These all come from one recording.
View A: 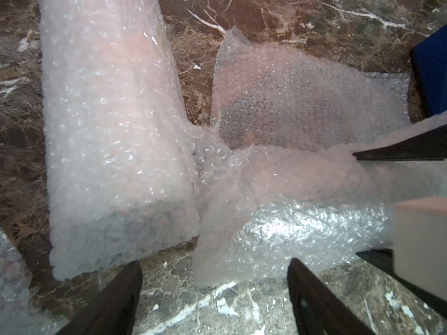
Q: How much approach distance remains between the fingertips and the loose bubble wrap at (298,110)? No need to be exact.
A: The axial distance from the jaws to the loose bubble wrap at (298,110) is 175 millimetres.
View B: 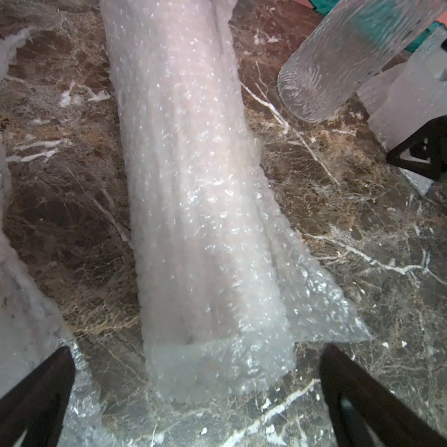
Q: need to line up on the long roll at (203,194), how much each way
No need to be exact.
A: Relative to where the gripper currently aims, the long roll at (203,194) lies 4 millimetres right and 34 millimetres up.
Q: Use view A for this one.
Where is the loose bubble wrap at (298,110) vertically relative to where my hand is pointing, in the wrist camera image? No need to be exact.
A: In the gripper's frame, the loose bubble wrap at (298,110) sits relative to its pointing line, up or down, at 36 millimetres up.
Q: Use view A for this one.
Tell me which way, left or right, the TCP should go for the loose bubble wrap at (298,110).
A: Horizontally, the loose bubble wrap at (298,110) is offset from the gripper to the right.
